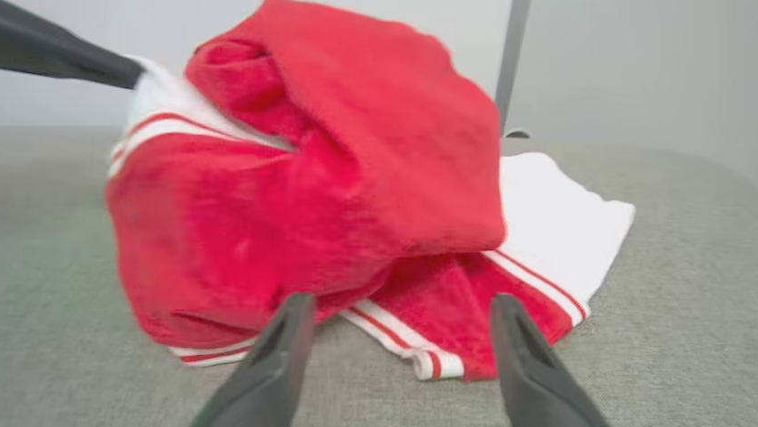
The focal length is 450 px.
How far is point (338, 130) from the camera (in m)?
0.16
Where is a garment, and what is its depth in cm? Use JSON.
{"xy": [326, 184], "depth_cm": 16.0}
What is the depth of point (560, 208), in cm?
30.2
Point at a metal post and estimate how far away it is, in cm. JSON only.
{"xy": [520, 14], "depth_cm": 55.6}
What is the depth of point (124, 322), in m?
0.21
